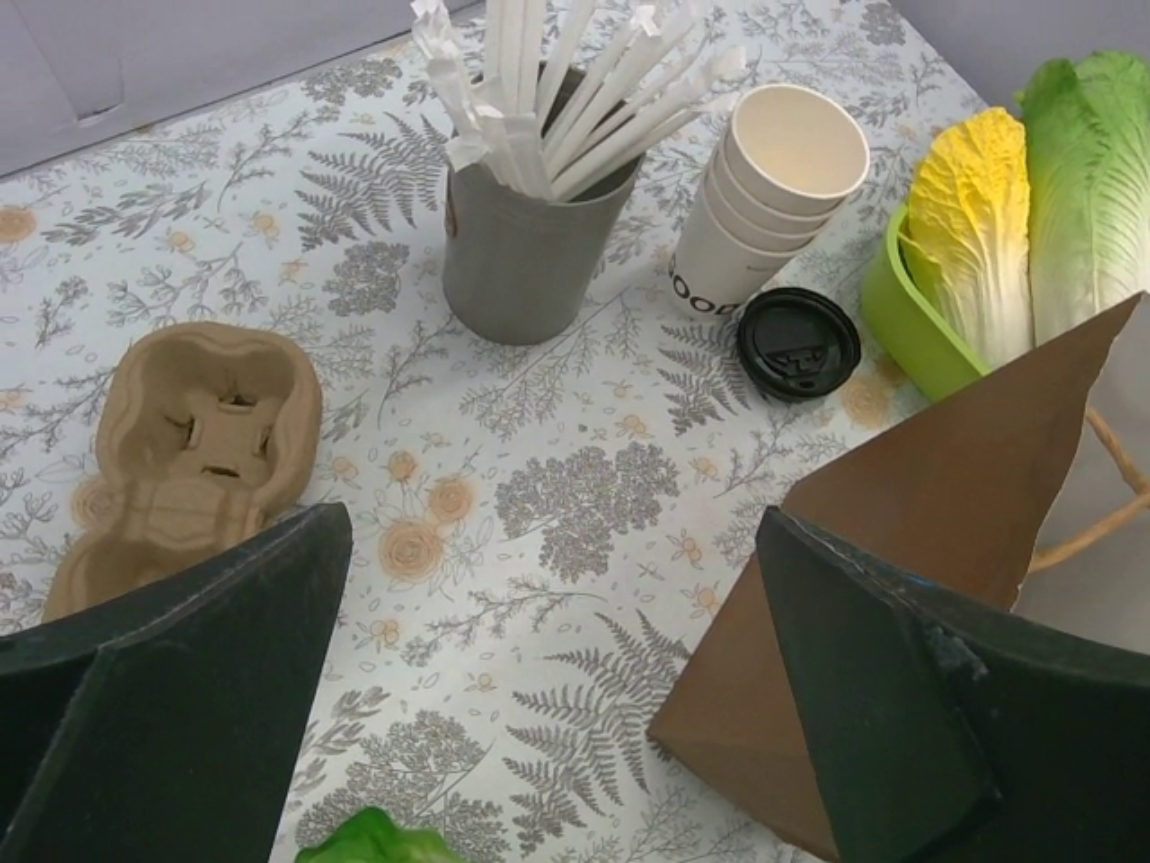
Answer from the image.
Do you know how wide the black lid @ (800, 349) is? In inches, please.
Approximately 3.7 in.

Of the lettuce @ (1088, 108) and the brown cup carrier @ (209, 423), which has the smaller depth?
It looks like the brown cup carrier is nearer.

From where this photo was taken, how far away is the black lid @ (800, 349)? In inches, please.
Roughly 21.2 in.

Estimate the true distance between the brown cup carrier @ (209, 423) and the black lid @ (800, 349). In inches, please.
roughly 16.3 in

